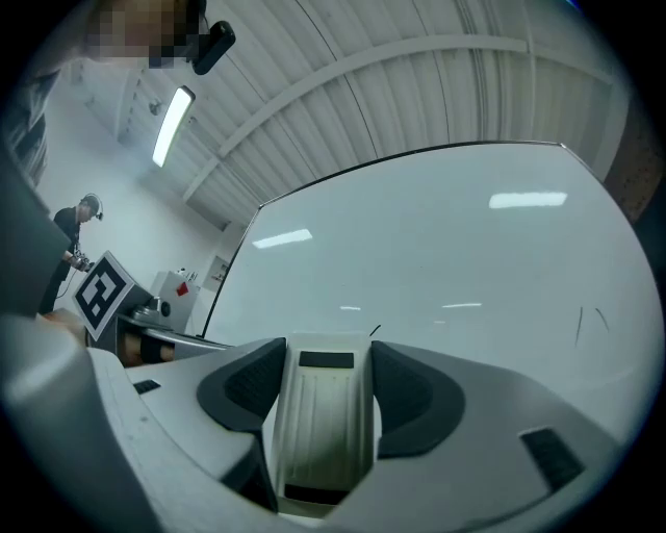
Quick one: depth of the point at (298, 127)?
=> ~109.7 cm
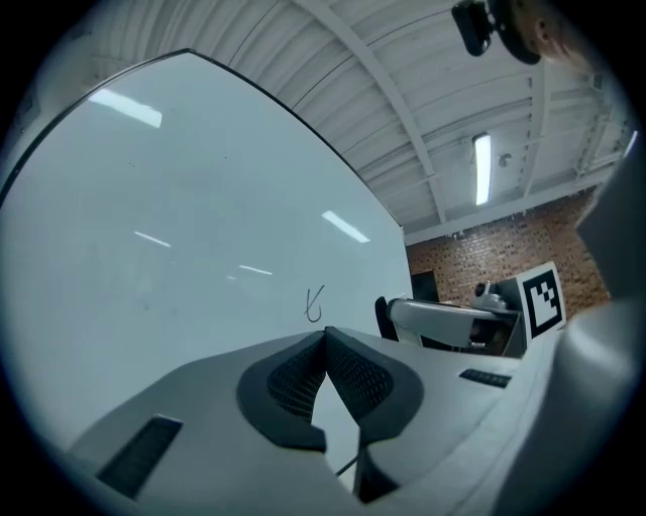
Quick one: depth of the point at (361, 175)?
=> ~166.3 cm
